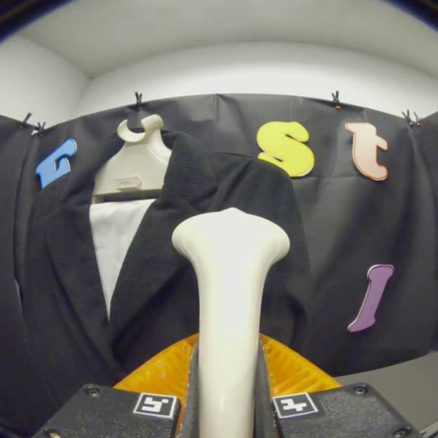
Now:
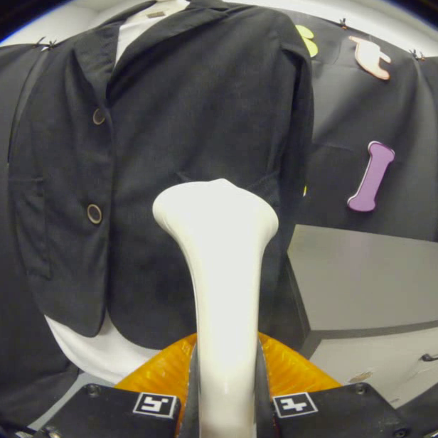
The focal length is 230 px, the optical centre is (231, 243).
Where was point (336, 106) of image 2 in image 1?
[335, 238]
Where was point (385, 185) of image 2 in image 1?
[385, 300]
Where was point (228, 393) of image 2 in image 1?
moved
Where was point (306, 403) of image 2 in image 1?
on the gripper
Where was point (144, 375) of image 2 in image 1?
on the gripper
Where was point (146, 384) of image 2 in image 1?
on the gripper
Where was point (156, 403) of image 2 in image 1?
on the gripper
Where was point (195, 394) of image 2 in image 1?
on the gripper
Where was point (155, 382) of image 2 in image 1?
on the gripper
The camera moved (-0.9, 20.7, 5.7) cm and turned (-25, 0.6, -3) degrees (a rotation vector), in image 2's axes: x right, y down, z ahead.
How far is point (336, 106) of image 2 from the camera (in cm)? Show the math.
In image 1: (335, 238)
Lens distortion: too large to triangulate
Depth by eye ~ 54.5 cm
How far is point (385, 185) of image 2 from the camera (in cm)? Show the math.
In image 1: (385, 300)
Lens distortion: too large to triangulate
Depth by eye ~ 65.8 cm
